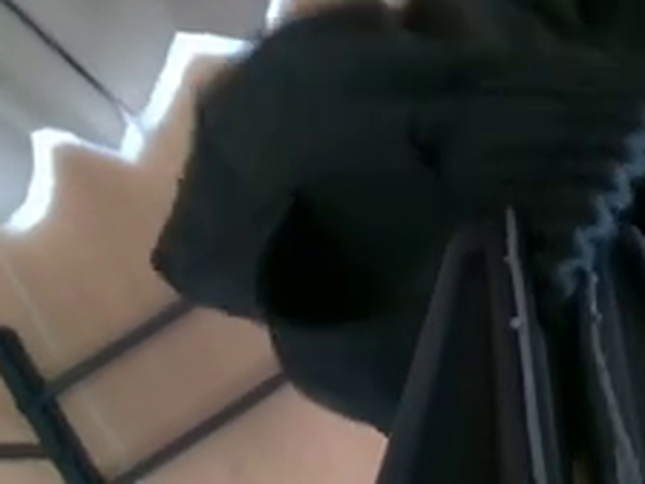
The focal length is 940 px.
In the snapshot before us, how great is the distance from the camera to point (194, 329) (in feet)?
4.674

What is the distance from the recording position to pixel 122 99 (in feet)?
4.777

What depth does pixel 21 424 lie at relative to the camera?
1427 mm

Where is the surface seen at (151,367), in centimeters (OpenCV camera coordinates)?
(-24.2, 18.6, 142.9)

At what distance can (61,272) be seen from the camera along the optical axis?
1.479 m

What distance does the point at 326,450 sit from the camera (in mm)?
1354

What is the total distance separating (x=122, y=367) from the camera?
4.708 feet

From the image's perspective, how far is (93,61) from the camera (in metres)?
1.358

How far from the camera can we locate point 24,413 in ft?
4.638

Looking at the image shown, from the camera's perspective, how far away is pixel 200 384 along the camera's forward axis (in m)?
1.410
